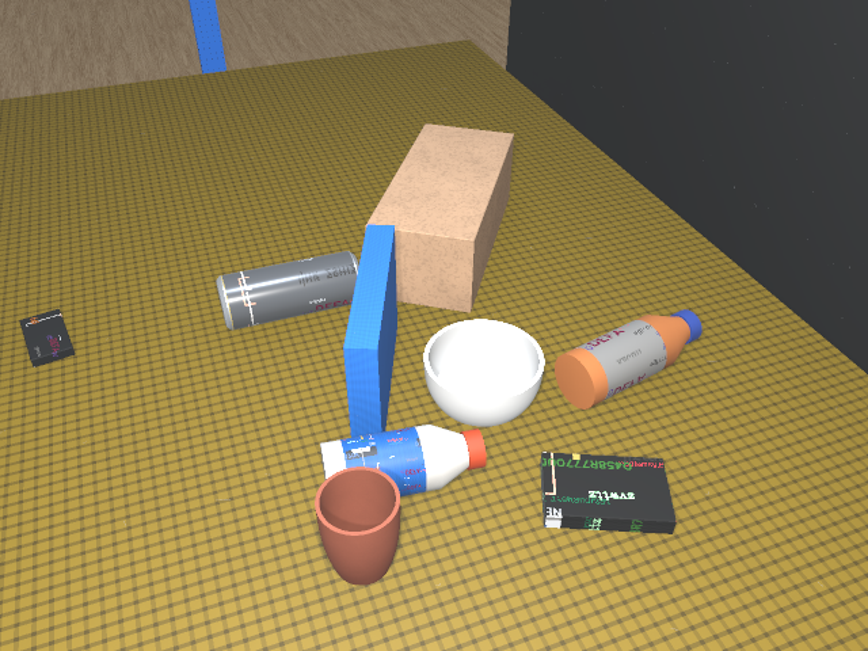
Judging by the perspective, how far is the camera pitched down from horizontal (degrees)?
Roughly 39°
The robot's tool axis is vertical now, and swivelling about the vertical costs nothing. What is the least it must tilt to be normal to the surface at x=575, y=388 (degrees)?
Roughly 90°
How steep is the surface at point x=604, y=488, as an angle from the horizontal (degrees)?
Roughly 0°
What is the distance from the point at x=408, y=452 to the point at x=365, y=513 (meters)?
Roughly 0.053 meters
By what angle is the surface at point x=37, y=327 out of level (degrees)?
Roughly 0°
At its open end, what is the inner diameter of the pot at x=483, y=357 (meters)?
Roughly 0.094 meters
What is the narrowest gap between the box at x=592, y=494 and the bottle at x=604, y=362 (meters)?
Roughly 0.052 meters
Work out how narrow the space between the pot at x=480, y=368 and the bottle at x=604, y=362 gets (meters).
Roughly 0.013 meters
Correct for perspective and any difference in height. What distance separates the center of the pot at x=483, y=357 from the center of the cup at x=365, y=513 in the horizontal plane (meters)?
Roughly 0.195 meters
